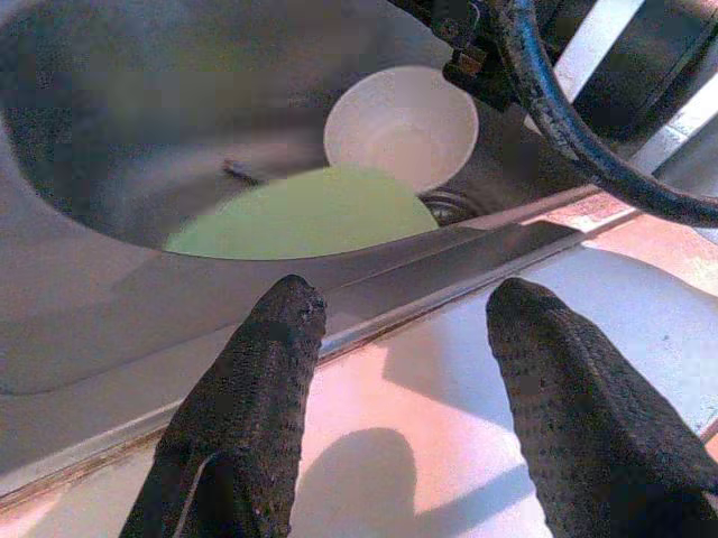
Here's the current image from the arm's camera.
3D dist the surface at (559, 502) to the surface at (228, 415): 52mm
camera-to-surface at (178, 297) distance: 141mm
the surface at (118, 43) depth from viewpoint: 360mm
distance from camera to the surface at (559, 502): 70mm
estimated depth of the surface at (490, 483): 121mm
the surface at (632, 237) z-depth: 197mm
